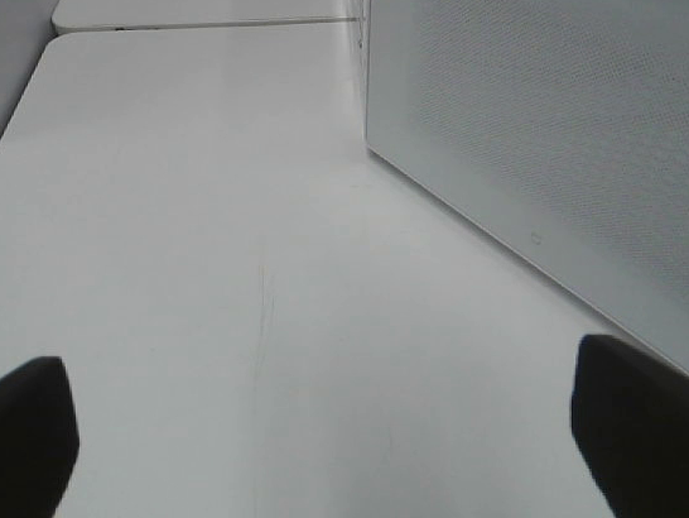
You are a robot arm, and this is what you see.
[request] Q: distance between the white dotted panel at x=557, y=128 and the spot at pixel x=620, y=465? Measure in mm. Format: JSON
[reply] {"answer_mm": 303}
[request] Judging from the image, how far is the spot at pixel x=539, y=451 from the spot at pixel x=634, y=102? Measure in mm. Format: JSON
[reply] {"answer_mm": 204}
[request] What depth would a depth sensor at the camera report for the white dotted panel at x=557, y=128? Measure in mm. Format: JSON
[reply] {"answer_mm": 378}
